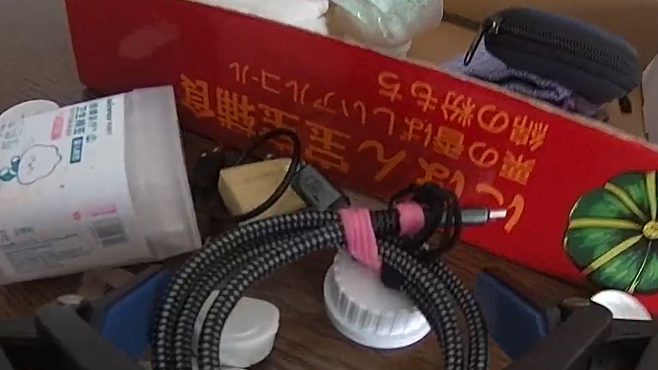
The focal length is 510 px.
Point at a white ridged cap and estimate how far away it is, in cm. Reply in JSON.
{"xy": [376, 316], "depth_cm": 14.9}
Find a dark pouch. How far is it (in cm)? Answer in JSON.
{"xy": [568, 51], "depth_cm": 18.1}
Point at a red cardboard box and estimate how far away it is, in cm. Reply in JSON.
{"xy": [605, 203], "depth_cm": 15.0}
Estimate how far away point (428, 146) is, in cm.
17.4
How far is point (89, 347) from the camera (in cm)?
7.0
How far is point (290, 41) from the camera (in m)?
0.18
